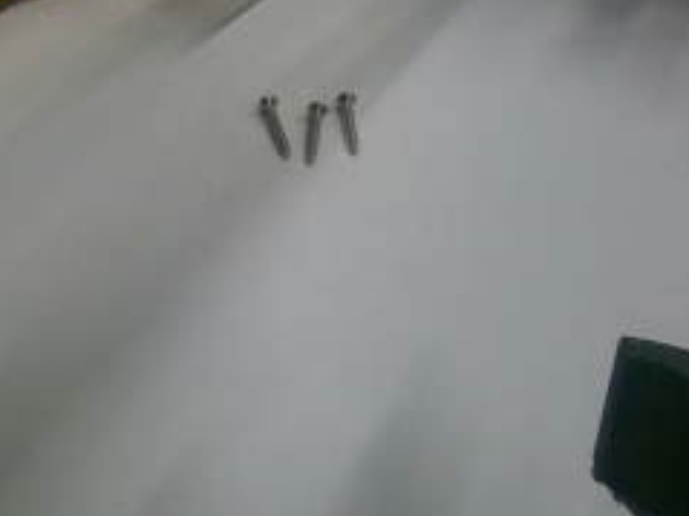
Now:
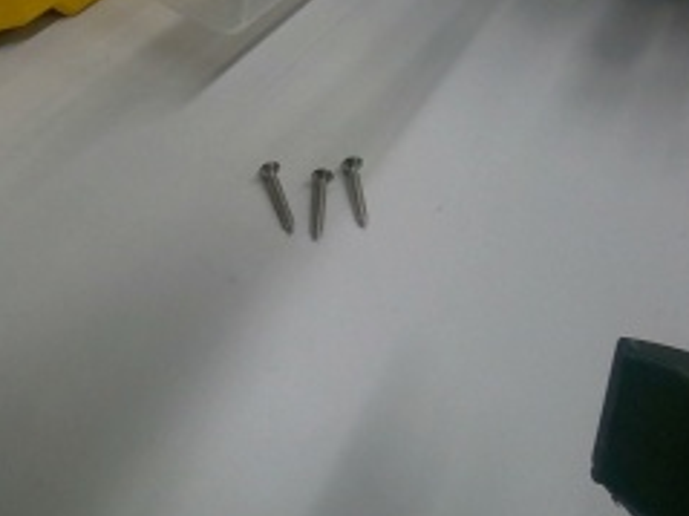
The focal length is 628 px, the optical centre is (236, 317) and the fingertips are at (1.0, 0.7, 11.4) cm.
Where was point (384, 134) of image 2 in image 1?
[378, 78]
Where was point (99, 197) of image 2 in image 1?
[109, 127]
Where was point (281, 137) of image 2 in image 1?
[280, 78]
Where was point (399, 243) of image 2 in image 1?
[390, 172]
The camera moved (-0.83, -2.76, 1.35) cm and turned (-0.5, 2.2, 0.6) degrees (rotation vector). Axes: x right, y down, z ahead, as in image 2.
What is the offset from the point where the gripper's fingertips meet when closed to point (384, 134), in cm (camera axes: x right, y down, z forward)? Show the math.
In image 1: (378, 78)
Lens distortion: small
Without the rotation = (378, 78) rotated by (0.5, -2.2, -0.6) degrees = (351, 72)
Shift in y = 72 − 134 = -62 px
Pixels from centre = 72 − 317 = -245 px
Depth = (focal length × move down − pixels from centre × move ahead) ÷ shift = (628 × (-2.76) − (-245) × 1.35) ÷ (-62) = (-1733.28 − (-330.75)) ÷ (-62) = -1402.53 ÷ (-62) = 22.6 cm
Right of the camera = (x − centre x) × depth ÷ focal length = (384 − 236) × 22.6 ÷ 628 = 5.3 cm
Down from the camera = (y − centre y) × depth ÷ focal length = (134 − 317) × 22.6 ÷ 628 = -6.6 cm
From the fingertips = (right, down, depth) − fingertips = (5.3, -6.6, 22.6) − (1.0, 0.7, 11.4) = (4.3, -7.3, 11.2) cm
If I closed now, would that point be between the fingertips? no
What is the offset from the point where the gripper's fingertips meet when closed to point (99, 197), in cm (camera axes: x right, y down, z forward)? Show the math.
In image 1: (109, 127)
Lens distortion: small
Without the rotation = (109, 127) rotated by (0.5, -2.2, -0.6) degrees = (81, 121)
Shift in y = 121 − 197 = -76 px
Pixels from centre = 121 − 317 = -196 px
Depth = (focal length × move down − pixels from centre × move ahead) ÷ shift = (628 × (-2.76) − (-196) × 1.35) ÷ (-76) = (-1733.28 − (-264.6)) ÷ (-76) = -1468.68 ÷ (-76) = 19.3 cm
Right of the camera = (x − centre x) × depth ÷ focal length = (99 − 236) × 19.3 ÷ 628 = -4.2 cm
Down from the camera = (y − centre y) × depth ÷ focal length = (197 − 317) × 19.3 ÷ 628 = -3.7 cm
From the fingertips = (right, down, depth) − fingertips = (-4.2, -3.7, 19.3) − (1.0, 0.7, 11.4) = (-5.2, -4.4, 7.9) cm
If I closed now, would that point be between the fingertips? no
